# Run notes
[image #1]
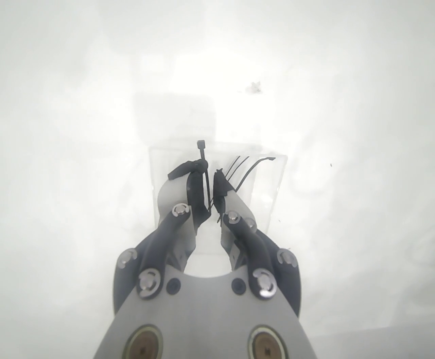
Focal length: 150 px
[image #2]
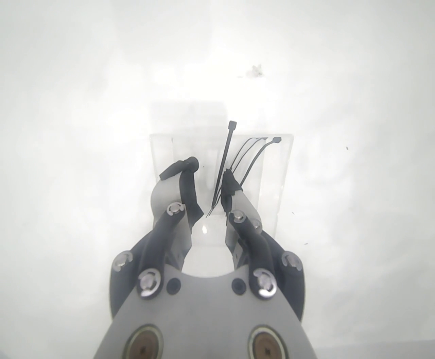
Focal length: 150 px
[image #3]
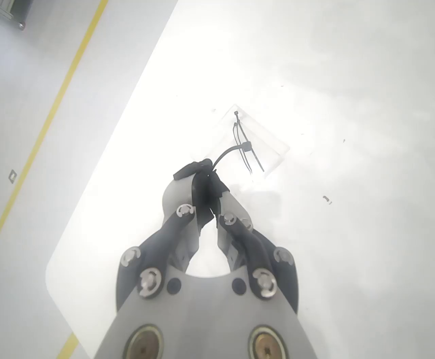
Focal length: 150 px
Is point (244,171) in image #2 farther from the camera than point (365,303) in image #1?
No

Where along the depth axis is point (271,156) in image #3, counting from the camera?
Approx. 0.219 metres

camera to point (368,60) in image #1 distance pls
Approx. 0.120 metres

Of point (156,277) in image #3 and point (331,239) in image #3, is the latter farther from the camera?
Yes

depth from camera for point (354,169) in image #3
Approx. 0.187 metres

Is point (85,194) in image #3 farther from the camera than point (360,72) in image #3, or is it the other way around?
Point (85,194) in image #3

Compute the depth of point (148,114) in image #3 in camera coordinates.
Approx. 0.299 metres

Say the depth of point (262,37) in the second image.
Approx. 0.114 metres

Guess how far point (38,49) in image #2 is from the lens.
Approx. 0.122 metres

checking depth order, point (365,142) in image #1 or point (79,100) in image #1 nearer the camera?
Point (79,100) in image #1

